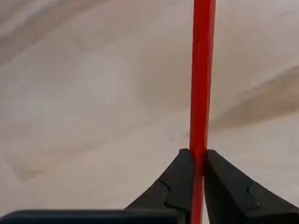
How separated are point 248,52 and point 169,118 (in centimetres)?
6.0

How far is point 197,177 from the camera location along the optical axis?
0.300 ft

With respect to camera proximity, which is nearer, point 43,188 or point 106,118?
point 106,118

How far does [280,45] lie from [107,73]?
9.9cm

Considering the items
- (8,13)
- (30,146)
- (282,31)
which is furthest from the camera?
(30,146)

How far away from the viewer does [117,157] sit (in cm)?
16.8

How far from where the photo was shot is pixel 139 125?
0.157 meters

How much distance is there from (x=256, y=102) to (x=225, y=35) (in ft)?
0.139

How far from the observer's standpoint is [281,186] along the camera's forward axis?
147mm

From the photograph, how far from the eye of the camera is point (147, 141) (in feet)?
0.522

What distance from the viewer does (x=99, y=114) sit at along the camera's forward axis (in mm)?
161

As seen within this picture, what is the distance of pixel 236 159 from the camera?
14.9cm

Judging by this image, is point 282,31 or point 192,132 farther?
point 282,31

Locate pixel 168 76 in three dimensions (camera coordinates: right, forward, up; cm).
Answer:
(1.2, 14.3, 2.1)

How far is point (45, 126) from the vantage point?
0.569 ft

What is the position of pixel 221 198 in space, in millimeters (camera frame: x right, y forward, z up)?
(22, 72, -26)

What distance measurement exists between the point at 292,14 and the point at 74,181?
0.174 metres
